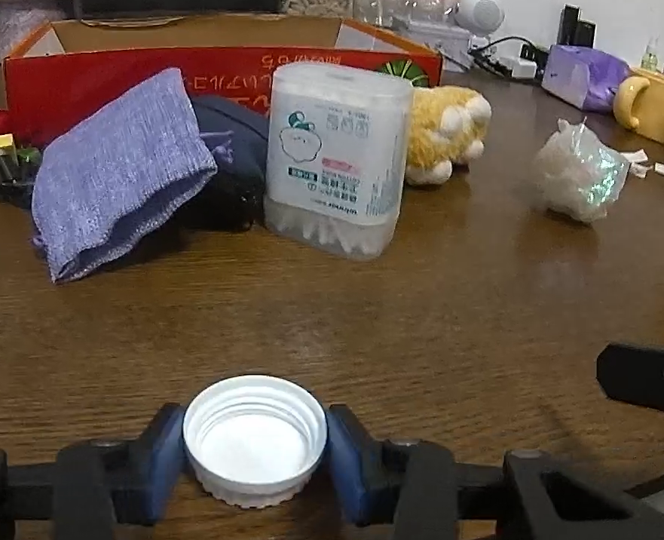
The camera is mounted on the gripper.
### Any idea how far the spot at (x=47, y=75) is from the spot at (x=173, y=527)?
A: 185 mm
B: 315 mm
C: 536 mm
B

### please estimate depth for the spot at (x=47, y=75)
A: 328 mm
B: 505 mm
A

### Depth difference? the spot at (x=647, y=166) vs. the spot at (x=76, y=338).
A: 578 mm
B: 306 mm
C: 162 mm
B

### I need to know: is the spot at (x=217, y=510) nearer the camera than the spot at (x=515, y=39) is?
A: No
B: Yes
B

